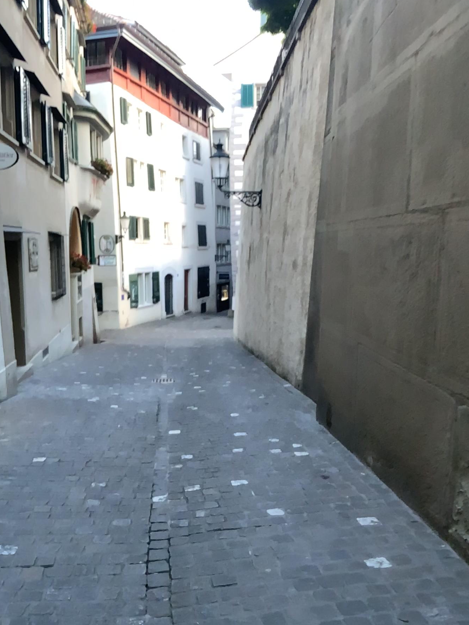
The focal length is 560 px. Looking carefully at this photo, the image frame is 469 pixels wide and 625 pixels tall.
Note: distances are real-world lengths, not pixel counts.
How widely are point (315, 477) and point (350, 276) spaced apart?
1536 mm

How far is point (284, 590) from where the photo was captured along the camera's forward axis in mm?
2329

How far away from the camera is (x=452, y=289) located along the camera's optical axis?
2721mm

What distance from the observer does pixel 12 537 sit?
2808 millimetres

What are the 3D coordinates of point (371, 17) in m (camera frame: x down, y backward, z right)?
(-2.10, -4.01, 0.98)

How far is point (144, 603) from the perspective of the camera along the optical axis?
227cm

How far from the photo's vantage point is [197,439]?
184 inches

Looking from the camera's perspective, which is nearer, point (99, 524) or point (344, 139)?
point (99, 524)

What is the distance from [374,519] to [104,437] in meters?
2.48

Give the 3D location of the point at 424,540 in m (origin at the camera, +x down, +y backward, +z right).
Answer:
(1.10, -2.73, 0.91)

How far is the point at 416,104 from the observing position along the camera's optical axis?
10.3 feet

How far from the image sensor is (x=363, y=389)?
13.2 ft

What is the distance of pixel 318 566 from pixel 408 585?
0.39 m

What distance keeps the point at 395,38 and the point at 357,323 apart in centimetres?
190

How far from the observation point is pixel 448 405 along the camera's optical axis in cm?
274

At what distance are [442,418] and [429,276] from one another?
74cm

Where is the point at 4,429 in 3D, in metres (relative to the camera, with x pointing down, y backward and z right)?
(0.97, -4.68, -1.91)

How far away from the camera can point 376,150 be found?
379 centimetres

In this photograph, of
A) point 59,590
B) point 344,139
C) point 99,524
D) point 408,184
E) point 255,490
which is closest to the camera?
point 59,590

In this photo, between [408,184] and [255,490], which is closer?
[408,184]

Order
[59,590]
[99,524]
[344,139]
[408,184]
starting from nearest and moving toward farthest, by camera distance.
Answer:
[59,590] → [99,524] → [408,184] → [344,139]

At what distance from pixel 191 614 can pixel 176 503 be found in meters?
1.14
